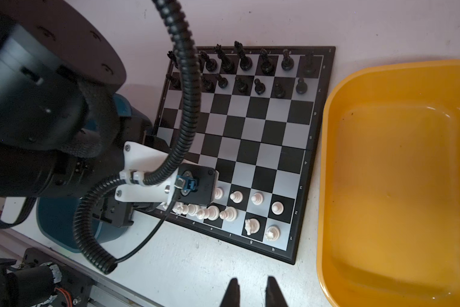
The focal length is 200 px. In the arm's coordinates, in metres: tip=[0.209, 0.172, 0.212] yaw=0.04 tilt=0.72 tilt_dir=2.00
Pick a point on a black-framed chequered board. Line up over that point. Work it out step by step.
Black-framed chequered board: at (257, 134)
Spot straight below the gripper: (292, 239)
Gap right in the image ~ -0.043 m
Gap up in the image ~ 0.139 m
Image right, in the arm's axes = (cos(yaw), sin(yaw)) = (cos(0.04), sin(0.04)) = (0.999, 0.040)
Image up, in the arm's axes = (-sin(yaw), cos(yaw)) = (-0.040, 0.999)
Move = gap right * image right + gap up * image up = -0.043 * (0.999, 0.040) + 0.139 * (-0.040, 0.999) = (-0.049, 0.137) m
Target = tip + move = (0.209, 0.172) + (-0.049, 0.137) = (0.160, 0.309) m
Length of the move = sqrt((-0.049)**2 + 0.137**2) = 0.145 m
Lined up already (within 0.02 m)? 0.145 >= 0.02, so no
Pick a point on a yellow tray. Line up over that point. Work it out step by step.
Yellow tray: at (425, 250)
Spot straight below the gripper: (292, 239)
Gap right in the image ~ 0.149 m
Gap up in the image ~ -0.009 m
Image right, in the arm's axes = (cos(yaw), sin(yaw)) = (cos(0.04), sin(0.04)) = (0.999, 0.040)
Image up, in the arm's axes = (-sin(yaw), cos(yaw)) = (-0.040, 0.999)
Move = gap right * image right + gap up * image up = 0.149 * (0.999, 0.040) + (-0.009) * (-0.040, 0.999) = (0.149, -0.003) m
Target = tip + move = (0.209, 0.172) + (0.149, -0.003) = (0.358, 0.169) m
Length of the move = sqrt(0.149**2 + (-0.003)**2) = 0.149 m
Lined up already (within 0.02 m)? 0.149 >= 0.02, so no
